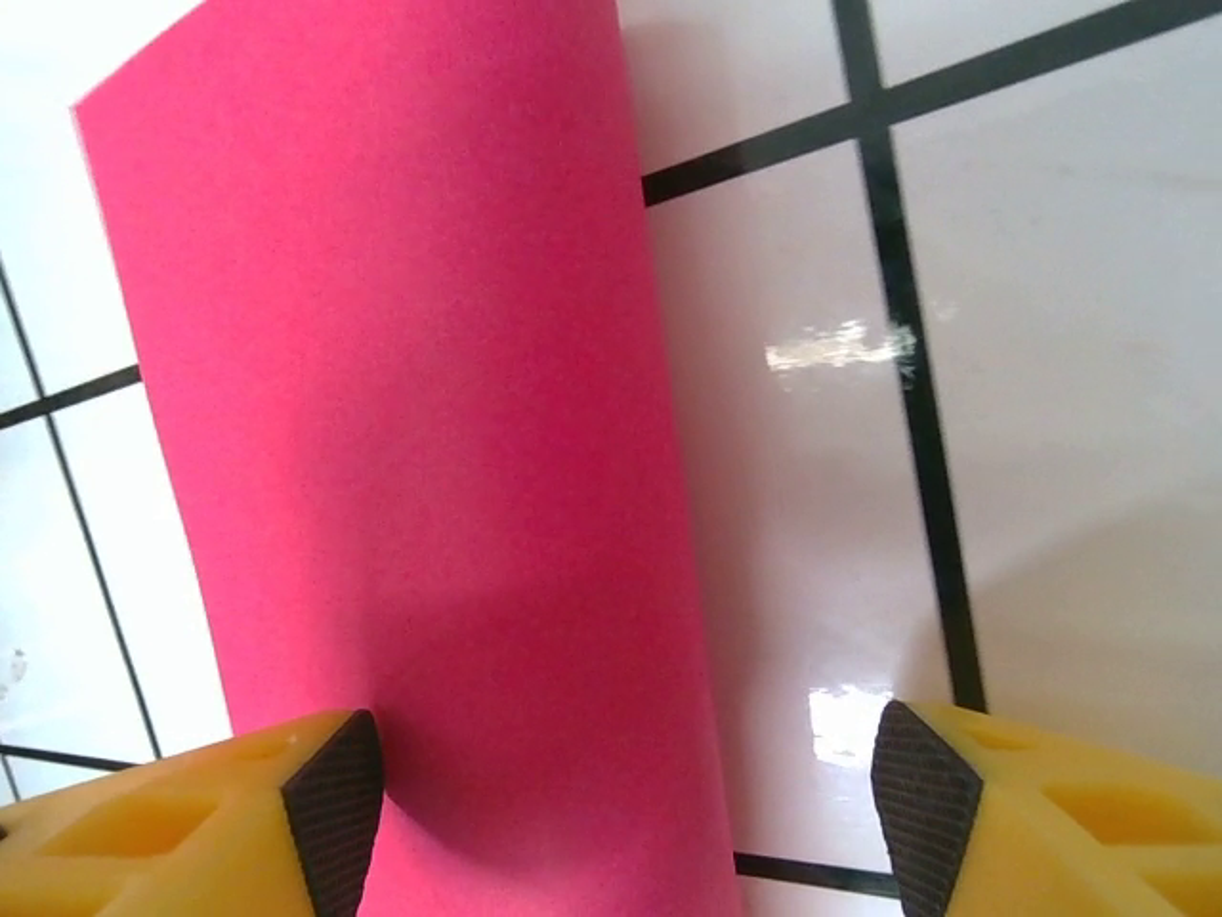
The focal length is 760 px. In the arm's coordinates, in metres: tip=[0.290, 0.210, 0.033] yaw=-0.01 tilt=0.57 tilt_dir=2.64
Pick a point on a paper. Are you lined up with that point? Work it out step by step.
Paper: pixel (422, 480)
Spot straight below the gripper: (627, 745)
Error right in the image ≈ -0.021 m
Error up in the image ≈ 0.033 m
Image right, in the arm's axes = (cos(yaw), sin(yaw)) = (cos(-0.01), sin(-0.01)) = (1.000, -0.010)
Image up, in the arm's axes = (-sin(yaw), cos(yaw)) = (0.010, 1.000)
Move = error right × image right + error up × image up = -0.021 × (1.000, -0.010) + 0.033 × (0.010, 1.000) = (-0.021, 0.033) m
Target = tip + move = (0.290, 0.210) + (-0.021, 0.033) = (0.269, 0.243) m
Distance to move = √((-0.021)² + 0.033²) = 0.039 m
Lined up (within 0.02 m)? 0.039 ≥ 0.02, so no
